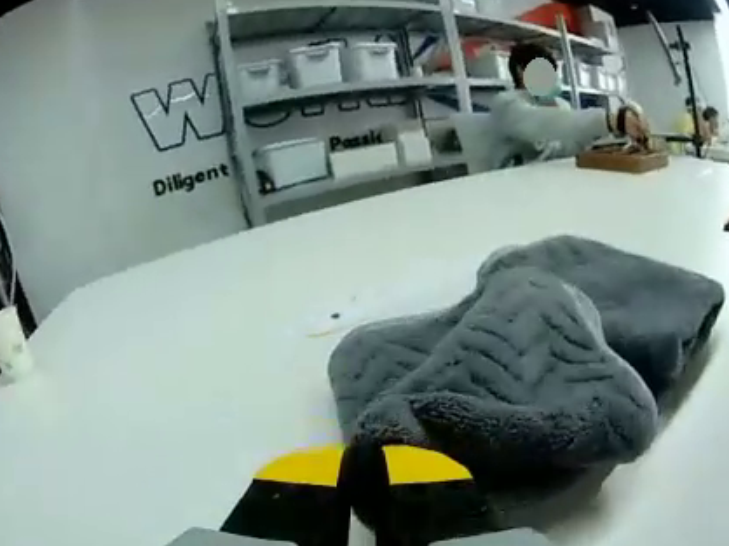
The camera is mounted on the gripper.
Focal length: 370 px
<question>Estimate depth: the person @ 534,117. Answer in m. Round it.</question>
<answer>1.26 m</answer>
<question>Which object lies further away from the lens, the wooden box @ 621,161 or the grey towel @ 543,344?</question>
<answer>The wooden box</answer>
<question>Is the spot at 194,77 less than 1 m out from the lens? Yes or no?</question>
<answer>No</answer>
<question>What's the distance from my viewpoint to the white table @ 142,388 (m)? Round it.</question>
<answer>0.27 m</answer>
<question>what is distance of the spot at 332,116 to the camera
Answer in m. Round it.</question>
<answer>2.54 m</answer>
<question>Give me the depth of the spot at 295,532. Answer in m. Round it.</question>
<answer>0.06 m</answer>
